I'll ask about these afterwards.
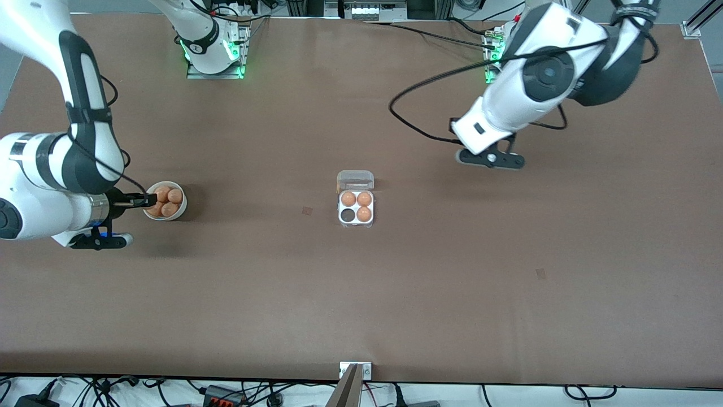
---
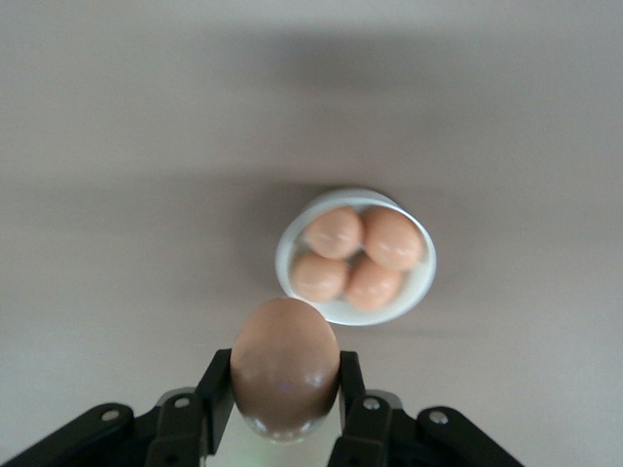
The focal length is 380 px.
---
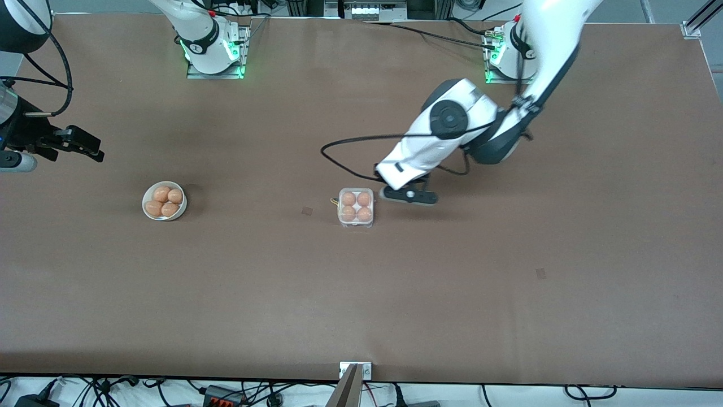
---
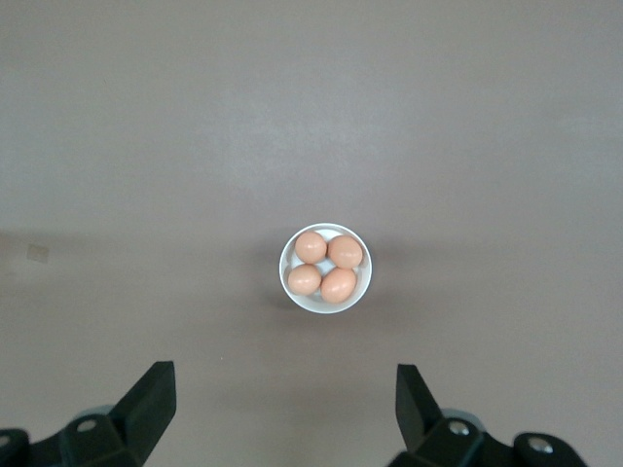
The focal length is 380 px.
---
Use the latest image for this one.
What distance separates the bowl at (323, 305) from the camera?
From the look of it, the bowl at (323, 305) is 49.8 centimeters from the camera.
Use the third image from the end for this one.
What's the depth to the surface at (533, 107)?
The surface at (533, 107) appears at a camera distance of 27.1 centimeters.
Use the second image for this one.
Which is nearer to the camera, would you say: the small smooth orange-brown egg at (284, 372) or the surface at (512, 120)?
The nearer to the camera, of the small smooth orange-brown egg at (284, 372) and the surface at (512, 120), is the small smooth orange-brown egg at (284, 372).
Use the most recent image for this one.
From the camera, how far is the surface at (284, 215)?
The estimated depth of the surface at (284, 215) from the camera is 52.5 centimeters.
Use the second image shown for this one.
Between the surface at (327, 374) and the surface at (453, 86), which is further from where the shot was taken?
Of the pair the surface at (453, 86) and the surface at (327, 374), the one farther out is the surface at (453, 86).
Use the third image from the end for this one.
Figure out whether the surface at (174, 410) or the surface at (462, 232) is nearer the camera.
Of the two, the surface at (462, 232) and the surface at (174, 410), the one nearest the camera is the surface at (174, 410).
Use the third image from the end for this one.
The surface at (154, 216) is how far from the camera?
The distance between the lens and the surface at (154, 216) is 32.6 centimeters.
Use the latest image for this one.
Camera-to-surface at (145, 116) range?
The estimated depth of the surface at (145, 116) from the camera is 51.1 centimeters.
